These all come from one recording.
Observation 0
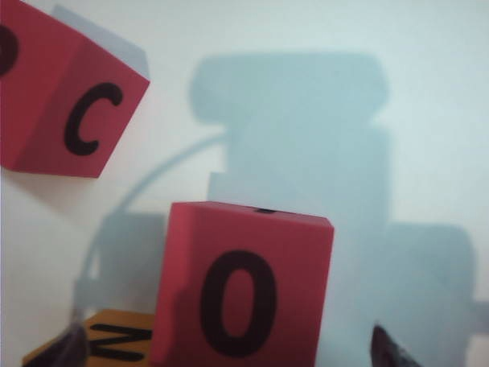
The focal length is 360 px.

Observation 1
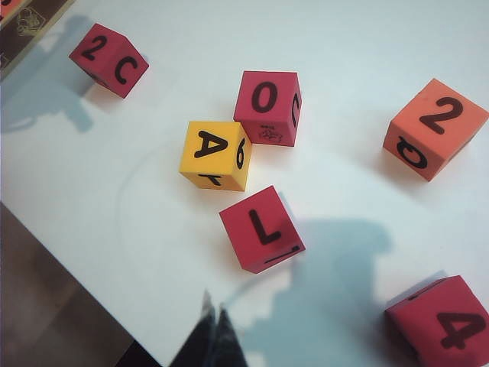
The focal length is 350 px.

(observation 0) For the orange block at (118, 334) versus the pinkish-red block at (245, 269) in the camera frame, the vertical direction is down.
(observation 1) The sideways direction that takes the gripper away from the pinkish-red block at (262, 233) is left.
